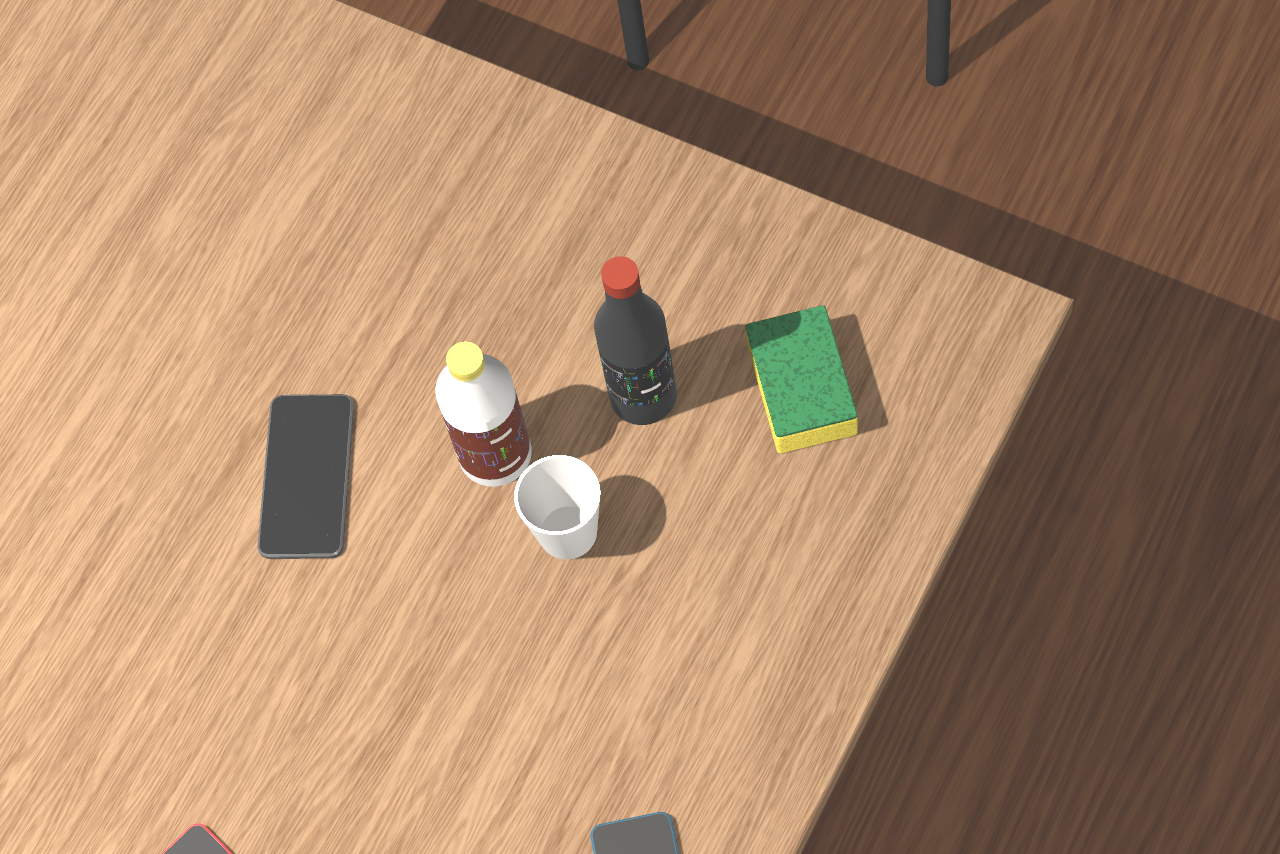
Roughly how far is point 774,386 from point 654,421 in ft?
0.37

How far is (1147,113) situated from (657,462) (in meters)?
1.26

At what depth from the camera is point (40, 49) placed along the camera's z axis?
8.577 feet

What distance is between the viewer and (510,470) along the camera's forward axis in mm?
2366

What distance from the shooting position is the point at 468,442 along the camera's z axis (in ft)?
7.56

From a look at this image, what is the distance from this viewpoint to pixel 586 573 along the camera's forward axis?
2.35 m

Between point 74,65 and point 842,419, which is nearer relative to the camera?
point 842,419

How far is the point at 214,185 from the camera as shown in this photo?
2.54 m

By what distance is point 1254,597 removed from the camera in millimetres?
3126

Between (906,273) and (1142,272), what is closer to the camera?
(906,273)

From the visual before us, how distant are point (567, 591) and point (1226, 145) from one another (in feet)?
4.54

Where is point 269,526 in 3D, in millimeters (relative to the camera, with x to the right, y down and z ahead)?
(-322, 87, 2379)

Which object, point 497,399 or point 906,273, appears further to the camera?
point 906,273

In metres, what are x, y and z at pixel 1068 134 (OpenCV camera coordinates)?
(0.532, -0.363, 3.395)

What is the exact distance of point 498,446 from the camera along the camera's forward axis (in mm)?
2316

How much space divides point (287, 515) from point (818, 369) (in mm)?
479

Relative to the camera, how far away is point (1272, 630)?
10.196 ft
